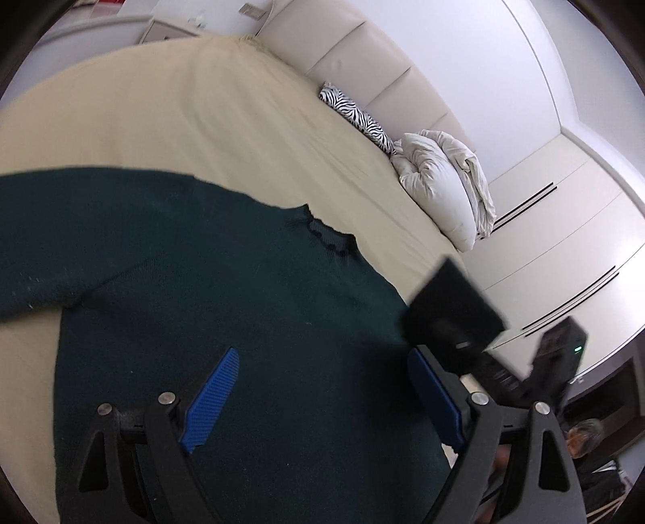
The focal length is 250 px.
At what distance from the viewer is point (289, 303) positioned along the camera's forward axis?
0.259m

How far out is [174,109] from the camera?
279mm

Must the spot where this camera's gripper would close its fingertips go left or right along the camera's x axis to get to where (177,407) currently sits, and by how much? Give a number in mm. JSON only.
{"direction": "left", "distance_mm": 49}

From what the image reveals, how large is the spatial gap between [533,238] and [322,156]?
2207mm

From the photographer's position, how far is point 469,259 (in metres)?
2.181

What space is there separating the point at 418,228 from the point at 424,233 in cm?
5.4

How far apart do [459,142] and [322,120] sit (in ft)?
2.854

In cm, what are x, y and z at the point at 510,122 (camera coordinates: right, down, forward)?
(180.1, -149.6, 153.8)

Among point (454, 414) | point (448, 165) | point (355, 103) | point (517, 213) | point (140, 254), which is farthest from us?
point (517, 213)

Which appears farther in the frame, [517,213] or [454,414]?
[517,213]

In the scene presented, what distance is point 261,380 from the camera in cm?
19.2

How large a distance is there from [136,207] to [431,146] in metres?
1.460

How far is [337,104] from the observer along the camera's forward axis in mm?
1214

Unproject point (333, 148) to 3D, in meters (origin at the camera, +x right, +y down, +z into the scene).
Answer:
(0.026, -0.403, 0.713)

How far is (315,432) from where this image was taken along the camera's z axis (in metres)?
0.194

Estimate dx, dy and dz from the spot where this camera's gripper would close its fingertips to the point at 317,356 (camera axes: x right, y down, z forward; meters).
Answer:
(-0.008, 0.048, 0.117)

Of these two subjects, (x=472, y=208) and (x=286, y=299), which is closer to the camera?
(x=286, y=299)

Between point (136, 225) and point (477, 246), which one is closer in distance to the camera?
point (136, 225)

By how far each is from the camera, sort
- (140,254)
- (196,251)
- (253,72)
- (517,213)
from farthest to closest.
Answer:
(517,213) > (253,72) > (196,251) > (140,254)

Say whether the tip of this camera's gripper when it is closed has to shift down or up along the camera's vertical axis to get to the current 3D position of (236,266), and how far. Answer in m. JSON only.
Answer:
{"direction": "up", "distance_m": 0.044}

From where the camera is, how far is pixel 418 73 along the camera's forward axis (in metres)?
1.288

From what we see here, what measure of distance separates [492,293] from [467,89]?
1841mm

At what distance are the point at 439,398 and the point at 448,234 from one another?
146.1cm

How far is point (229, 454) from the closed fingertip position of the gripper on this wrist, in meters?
0.119

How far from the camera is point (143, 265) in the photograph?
0.158 m

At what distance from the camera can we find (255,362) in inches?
7.73

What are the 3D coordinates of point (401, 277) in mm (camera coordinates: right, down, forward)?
(181, 3, 571)
